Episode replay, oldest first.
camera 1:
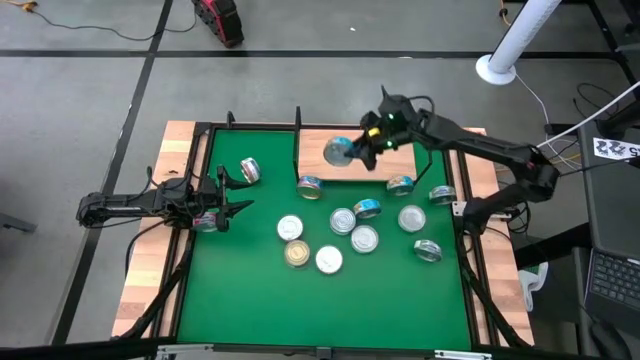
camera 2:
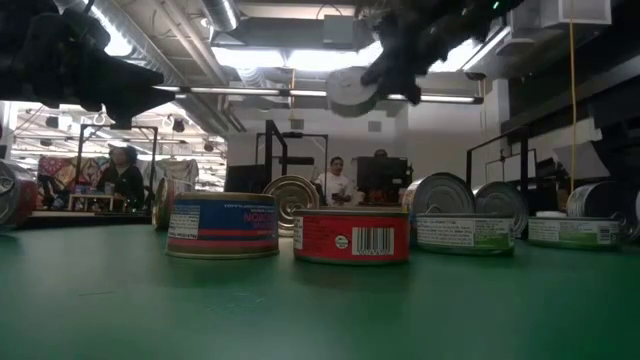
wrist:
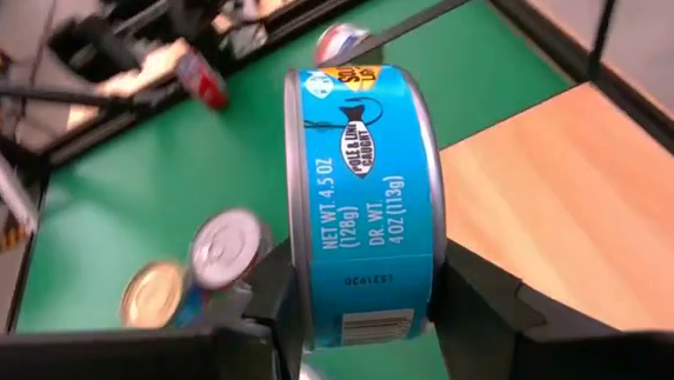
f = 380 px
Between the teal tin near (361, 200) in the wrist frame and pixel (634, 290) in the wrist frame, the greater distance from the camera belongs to pixel (634, 290) in the wrist frame.
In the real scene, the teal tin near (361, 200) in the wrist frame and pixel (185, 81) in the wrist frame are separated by 456 mm, point to point.
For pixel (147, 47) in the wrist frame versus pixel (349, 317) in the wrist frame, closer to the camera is pixel (349, 317) in the wrist frame.
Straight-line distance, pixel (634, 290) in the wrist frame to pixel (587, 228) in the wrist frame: 46 mm.
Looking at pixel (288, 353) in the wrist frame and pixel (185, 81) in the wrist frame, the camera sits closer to pixel (288, 353) in the wrist frame.
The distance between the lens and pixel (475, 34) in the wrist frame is 452 mm.
